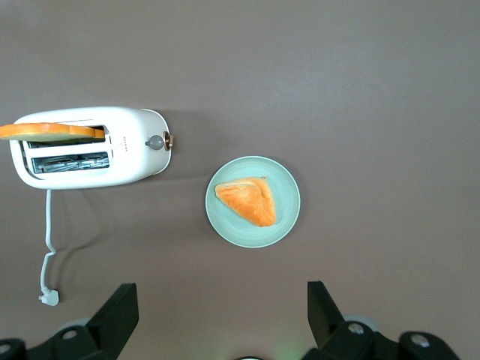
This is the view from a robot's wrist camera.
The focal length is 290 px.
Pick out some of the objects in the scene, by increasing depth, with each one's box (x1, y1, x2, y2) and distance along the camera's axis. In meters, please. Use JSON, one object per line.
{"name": "bread slice", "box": [0, 123, 102, 142], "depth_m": 0.385}
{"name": "white toaster", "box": [10, 106, 173, 190], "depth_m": 0.457}
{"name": "bread slice", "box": [215, 176, 276, 226], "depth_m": 0.583}
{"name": "light green plate", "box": [206, 156, 301, 248], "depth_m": 0.632}

